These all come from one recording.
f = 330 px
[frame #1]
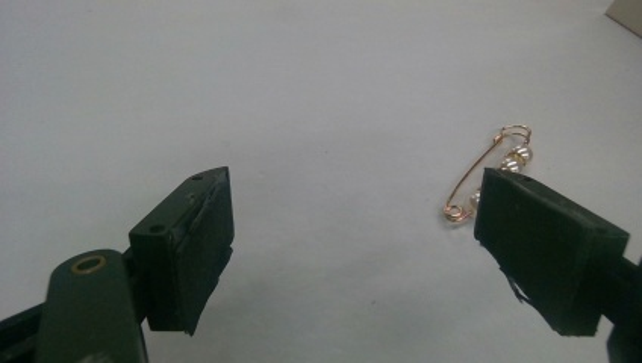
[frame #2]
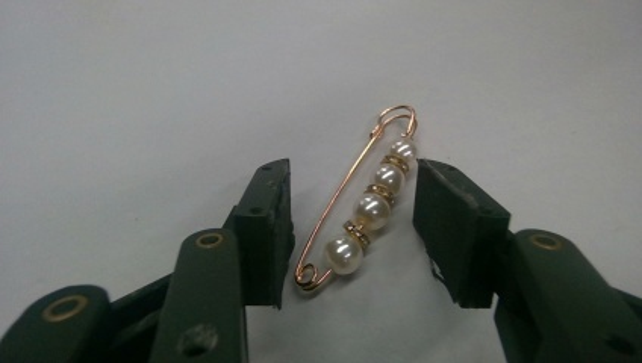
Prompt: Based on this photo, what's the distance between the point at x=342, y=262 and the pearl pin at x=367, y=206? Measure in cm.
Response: 1.9 centimetres

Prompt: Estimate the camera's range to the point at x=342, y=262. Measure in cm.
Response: 9.7 centimetres

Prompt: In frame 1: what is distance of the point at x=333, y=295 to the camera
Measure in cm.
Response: 12.1 centimetres

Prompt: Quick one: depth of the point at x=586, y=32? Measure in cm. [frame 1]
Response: 26.4 centimetres

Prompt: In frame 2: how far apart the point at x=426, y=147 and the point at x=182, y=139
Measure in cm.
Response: 9.6 centimetres

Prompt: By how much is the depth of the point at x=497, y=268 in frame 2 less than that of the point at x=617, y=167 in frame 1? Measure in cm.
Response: 10.3 centimetres

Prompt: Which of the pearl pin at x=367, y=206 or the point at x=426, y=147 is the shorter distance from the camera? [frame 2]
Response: the pearl pin at x=367, y=206

